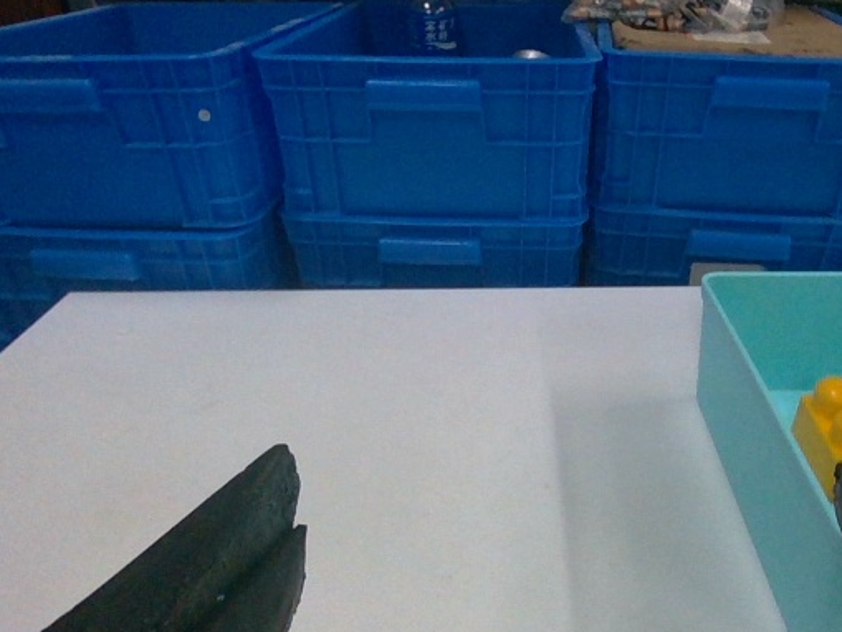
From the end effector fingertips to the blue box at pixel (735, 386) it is three hundred twenty millimetres.
